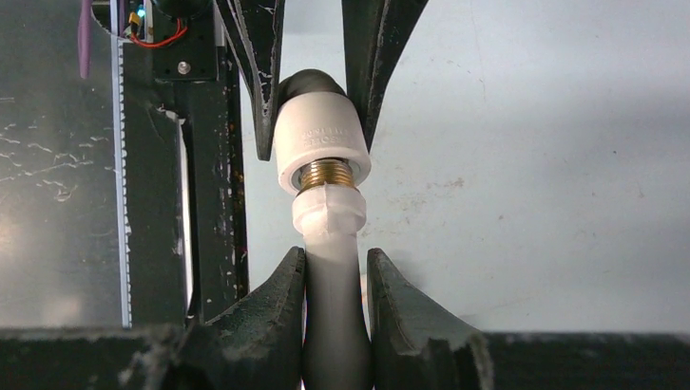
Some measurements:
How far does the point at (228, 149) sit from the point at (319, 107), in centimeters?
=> approximately 35.5 cm
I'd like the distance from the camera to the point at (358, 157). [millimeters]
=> approximately 153 mm
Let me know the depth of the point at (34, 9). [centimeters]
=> approximately 46.6 cm
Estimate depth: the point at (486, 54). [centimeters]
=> approximately 54.1 cm
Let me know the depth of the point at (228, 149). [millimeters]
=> approximately 488 mm
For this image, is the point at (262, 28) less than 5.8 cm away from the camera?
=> no
